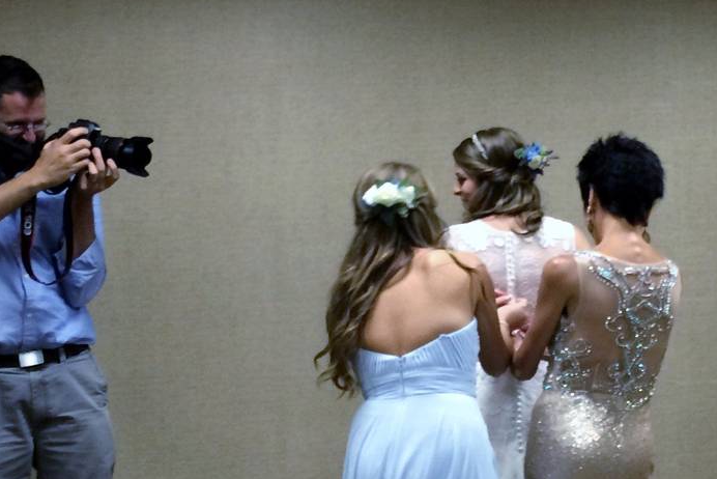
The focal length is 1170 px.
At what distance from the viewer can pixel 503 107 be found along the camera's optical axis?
165 inches

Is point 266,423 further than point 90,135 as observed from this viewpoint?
Yes

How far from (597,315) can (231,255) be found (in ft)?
4.86

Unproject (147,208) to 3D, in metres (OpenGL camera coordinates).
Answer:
(-0.70, 0.10, -3.87)

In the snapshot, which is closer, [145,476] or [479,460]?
[479,460]

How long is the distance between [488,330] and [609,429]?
39 cm

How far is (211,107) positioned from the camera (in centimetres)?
392

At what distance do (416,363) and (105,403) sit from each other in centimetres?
99

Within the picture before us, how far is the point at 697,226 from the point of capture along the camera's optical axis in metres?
4.36

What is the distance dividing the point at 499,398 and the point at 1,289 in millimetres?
1401

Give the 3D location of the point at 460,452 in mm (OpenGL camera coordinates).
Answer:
(241, -502, -2738)

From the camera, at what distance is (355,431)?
2.84 meters

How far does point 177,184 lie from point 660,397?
1.94 m

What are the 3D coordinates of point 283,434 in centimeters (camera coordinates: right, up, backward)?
(-26, -67, -397)

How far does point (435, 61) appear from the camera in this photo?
4137mm

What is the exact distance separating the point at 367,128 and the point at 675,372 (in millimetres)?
1473

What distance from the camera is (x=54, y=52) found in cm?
378

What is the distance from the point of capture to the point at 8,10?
3.75m

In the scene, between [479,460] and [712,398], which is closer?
[479,460]

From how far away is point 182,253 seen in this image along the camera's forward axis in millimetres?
3894

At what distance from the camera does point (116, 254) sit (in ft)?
12.6
